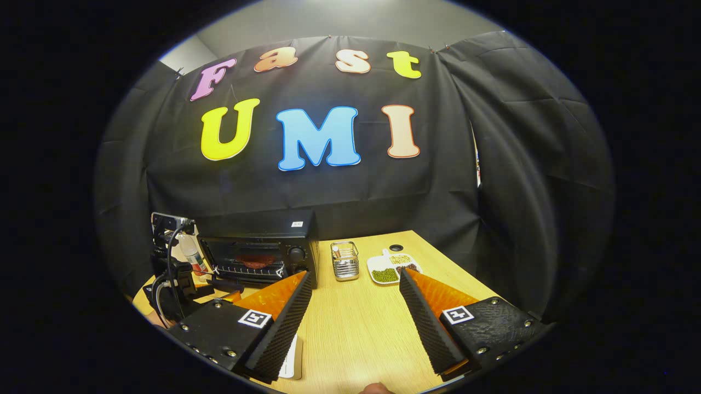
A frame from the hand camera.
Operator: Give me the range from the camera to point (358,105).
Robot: 0.670 m
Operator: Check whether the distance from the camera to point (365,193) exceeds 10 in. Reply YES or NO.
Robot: YES
